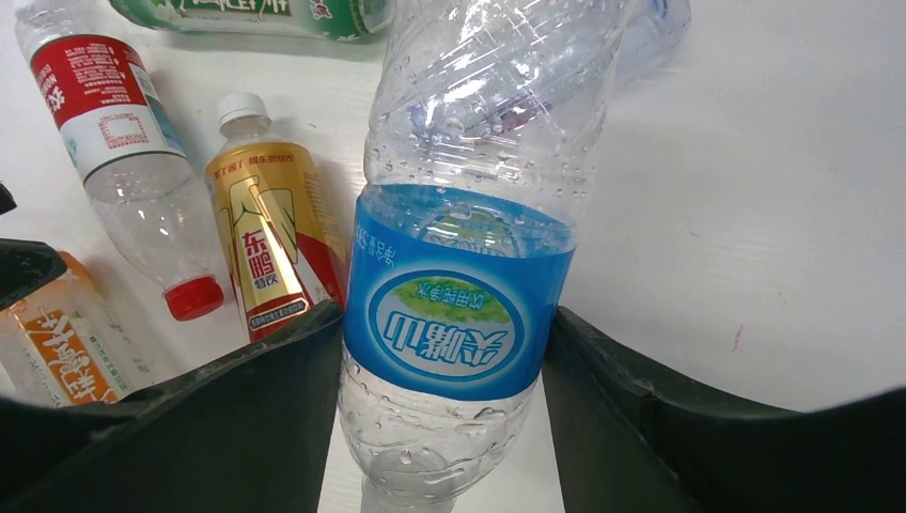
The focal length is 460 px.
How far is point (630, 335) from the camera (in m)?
0.286
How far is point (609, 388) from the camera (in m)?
0.083
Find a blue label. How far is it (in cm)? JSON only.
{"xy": [451, 305], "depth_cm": 10.4}
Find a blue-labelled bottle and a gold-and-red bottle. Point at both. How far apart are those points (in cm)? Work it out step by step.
Blue-labelled bottle: pixel (488, 109), depth ~ 10.9 cm
Gold-and-red bottle: pixel (281, 239), depth ~ 25.5 cm
Offset in the image plane ~ 10.6 cm
Depth offset = 25.5 - 10.9 = 14.6 cm
Total distance = sqrt(offset in the image plane**2 + depth offset**2) = sqrt(10.6**2 + 14.6**2) = 18.0 cm
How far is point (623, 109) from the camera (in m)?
0.290
